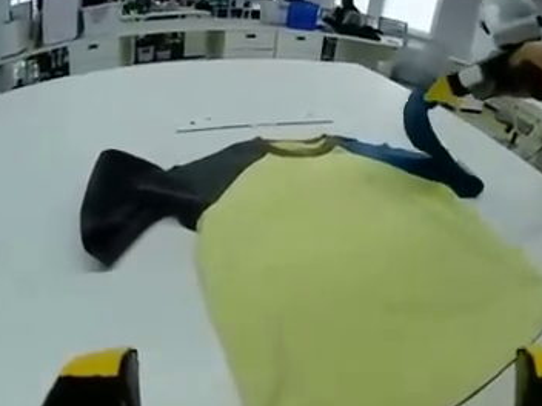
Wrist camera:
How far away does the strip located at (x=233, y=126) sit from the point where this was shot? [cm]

55.9 cm

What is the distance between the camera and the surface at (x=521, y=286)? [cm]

27.8 cm

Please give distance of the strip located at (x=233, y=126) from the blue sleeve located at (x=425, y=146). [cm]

32.1 cm

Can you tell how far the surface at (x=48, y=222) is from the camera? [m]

0.331 m

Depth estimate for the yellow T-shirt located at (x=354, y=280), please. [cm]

28.7 cm

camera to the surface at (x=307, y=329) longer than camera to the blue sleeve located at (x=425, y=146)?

No

